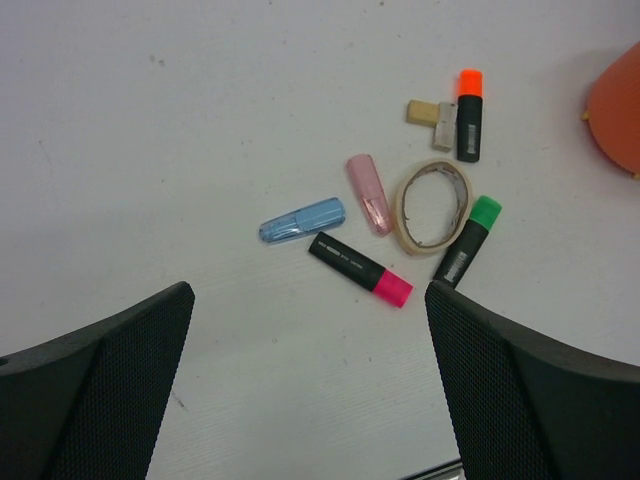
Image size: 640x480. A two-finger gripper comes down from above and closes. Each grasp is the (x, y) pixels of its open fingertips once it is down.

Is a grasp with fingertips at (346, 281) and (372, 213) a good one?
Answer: No

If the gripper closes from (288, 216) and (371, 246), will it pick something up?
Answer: No

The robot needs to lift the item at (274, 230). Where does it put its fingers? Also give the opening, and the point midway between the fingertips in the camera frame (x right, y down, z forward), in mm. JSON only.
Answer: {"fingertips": [[325, 278], [357, 213]], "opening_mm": 74, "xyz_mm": [15, 2, 383]}

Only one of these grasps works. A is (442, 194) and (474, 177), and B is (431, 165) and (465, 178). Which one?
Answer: A

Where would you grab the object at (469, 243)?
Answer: [[381, 170], [426, 206]]

